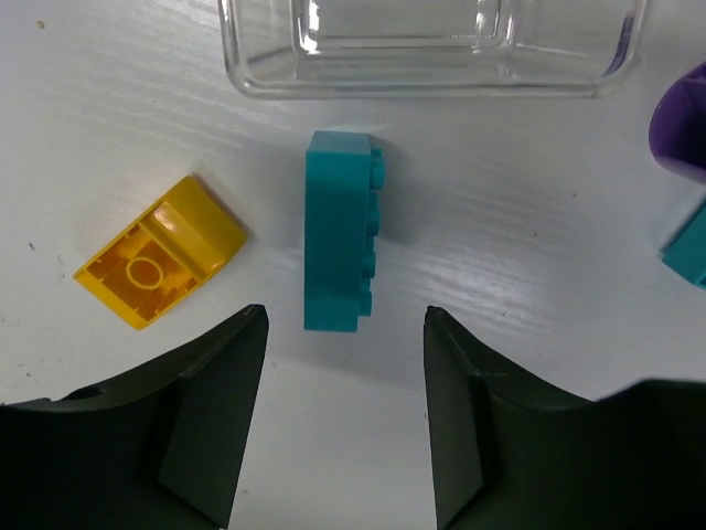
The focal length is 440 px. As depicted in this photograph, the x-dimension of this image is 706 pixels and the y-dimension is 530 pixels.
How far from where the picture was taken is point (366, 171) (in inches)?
5.00

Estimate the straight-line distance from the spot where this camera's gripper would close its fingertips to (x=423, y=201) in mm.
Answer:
55

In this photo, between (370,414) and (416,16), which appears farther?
(370,414)

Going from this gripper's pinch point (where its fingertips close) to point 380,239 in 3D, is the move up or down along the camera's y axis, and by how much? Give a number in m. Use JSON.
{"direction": "up", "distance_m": 0.028}

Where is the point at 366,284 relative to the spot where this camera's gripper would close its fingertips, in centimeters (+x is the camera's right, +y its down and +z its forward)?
(1.1, -1.1, 0.5)

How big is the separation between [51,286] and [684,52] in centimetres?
25.1

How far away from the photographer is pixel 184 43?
139mm

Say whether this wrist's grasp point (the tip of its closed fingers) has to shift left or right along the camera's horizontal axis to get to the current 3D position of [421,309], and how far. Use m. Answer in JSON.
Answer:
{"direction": "right", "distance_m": 0.036}

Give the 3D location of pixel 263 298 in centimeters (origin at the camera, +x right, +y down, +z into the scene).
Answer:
(-3.8, 1.3, 18.4)

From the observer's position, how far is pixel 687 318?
18.7cm

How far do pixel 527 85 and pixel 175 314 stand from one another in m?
0.16

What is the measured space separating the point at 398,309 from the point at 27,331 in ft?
0.55

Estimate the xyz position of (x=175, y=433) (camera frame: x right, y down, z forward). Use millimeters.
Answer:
(-33, 31, 81)

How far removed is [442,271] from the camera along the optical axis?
177 mm

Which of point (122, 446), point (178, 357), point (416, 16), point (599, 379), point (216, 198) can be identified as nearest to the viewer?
point (122, 446)

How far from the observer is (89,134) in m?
0.15

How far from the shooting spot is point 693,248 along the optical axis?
15.8cm

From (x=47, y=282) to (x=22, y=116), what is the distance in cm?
6.8

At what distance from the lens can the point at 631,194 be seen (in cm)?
16.1

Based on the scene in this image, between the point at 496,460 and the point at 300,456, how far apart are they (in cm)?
19.2

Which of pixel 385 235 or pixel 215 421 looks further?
pixel 385 235

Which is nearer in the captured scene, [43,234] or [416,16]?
[416,16]

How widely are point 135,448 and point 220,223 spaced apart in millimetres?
102

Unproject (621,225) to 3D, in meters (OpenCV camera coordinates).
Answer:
(0.104, -0.017, 0.167)

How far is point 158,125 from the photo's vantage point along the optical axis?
151 millimetres

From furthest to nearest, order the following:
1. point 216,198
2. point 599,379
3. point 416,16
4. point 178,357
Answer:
1. point 599,379
2. point 216,198
3. point 416,16
4. point 178,357

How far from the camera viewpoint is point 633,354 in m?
0.20
